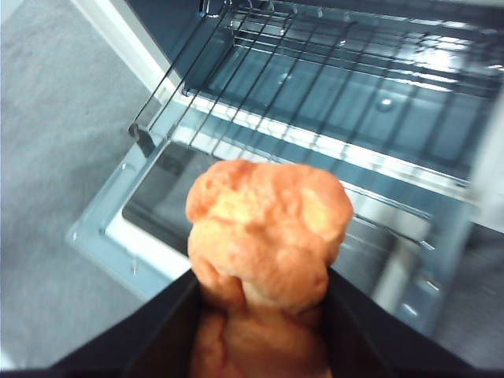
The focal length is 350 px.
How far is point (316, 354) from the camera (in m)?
0.096
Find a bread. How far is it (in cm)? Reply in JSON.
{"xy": [266, 236], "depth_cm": 9.6}
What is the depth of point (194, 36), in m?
0.341
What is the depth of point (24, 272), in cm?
38.0
